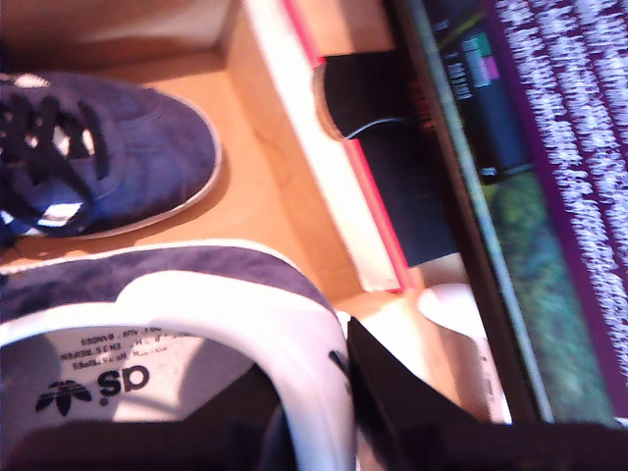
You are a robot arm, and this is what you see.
* **sensor-to-box floor @ 257,186 distance:** 329 millimetres
* **estimated depth of the surface at 310,253:** 324 millimetres
